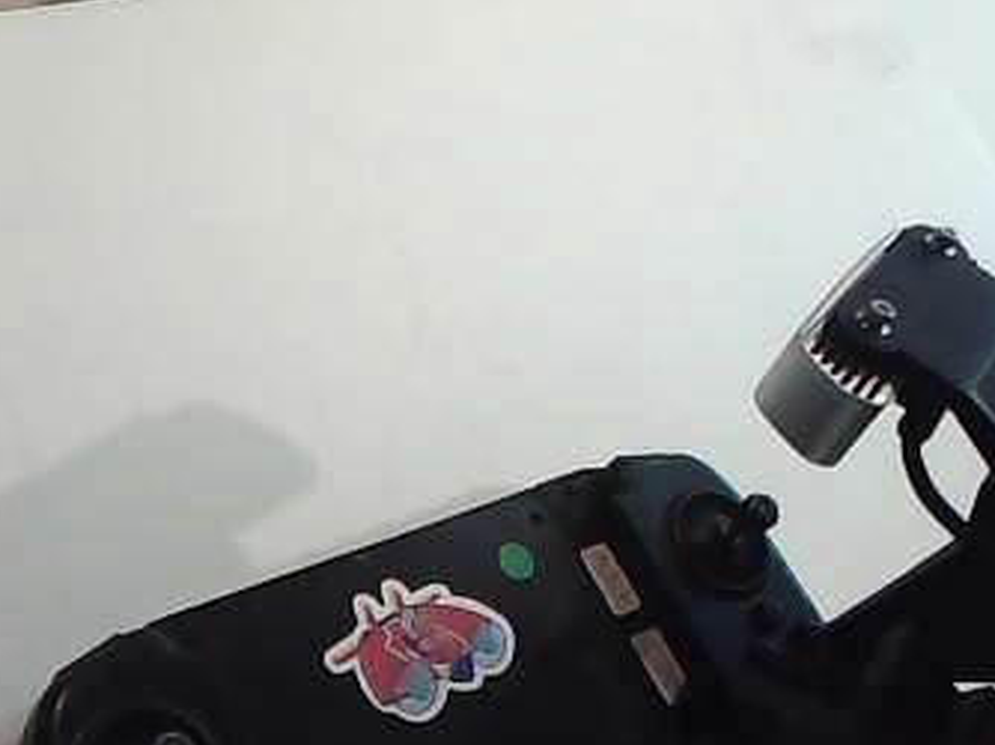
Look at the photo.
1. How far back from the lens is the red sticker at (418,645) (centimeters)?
The red sticker at (418,645) sits about 33 centimeters away.
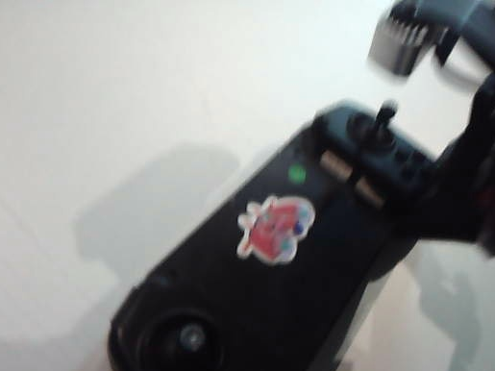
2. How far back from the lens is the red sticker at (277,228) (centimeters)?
The red sticker at (277,228) sits about 22 centimeters away.
